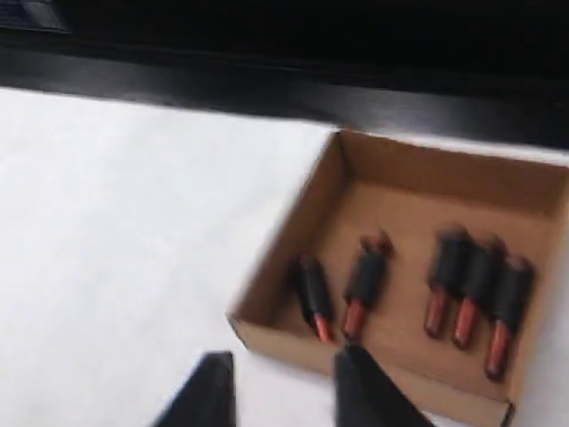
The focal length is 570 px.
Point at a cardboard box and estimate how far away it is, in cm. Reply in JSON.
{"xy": [406, 225], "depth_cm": 44.0}
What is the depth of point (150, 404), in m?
0.39
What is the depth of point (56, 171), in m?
0.59
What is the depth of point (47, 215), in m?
0.55
